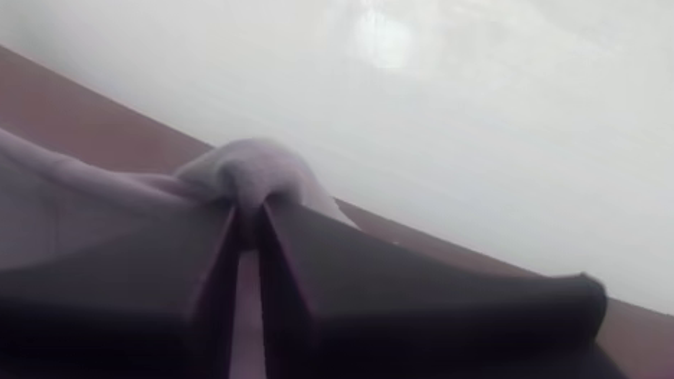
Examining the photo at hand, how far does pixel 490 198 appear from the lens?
54.9cm

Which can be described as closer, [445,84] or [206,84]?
[445,84]

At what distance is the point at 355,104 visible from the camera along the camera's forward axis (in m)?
0.516

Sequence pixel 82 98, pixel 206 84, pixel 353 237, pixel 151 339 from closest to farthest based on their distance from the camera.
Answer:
1. pixel 151 339
2. pixel 353 237
3. pixel 82 98
4. pixel 206 84

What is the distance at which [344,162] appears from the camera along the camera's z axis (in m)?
0.586

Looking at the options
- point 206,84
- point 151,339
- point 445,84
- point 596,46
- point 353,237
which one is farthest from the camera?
point 206,84

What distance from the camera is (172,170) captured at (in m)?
0.270

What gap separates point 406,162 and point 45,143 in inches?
15.07

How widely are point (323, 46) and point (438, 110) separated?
131 millimetres

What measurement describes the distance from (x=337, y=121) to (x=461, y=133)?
0.449ft

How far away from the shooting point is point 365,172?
1.918 ft

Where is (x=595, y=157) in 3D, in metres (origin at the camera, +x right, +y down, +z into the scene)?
(0.265, -0.018, 0.458)

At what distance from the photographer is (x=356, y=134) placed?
1.795ft

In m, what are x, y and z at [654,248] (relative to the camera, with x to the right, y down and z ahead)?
(0.397, 0.097, 0.526)

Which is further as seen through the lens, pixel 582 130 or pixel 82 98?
pixel 582 130

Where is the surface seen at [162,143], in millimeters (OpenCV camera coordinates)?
(-102, -25, 276)

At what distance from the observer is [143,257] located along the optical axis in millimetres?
61

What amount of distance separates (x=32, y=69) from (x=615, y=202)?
0.570 m

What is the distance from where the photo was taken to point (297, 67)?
50.5 centimetres

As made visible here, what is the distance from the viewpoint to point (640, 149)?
0.427 meters

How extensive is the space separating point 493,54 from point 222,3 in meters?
0.274

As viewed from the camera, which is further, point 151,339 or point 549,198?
point 549,198

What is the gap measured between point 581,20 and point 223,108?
1.377ft
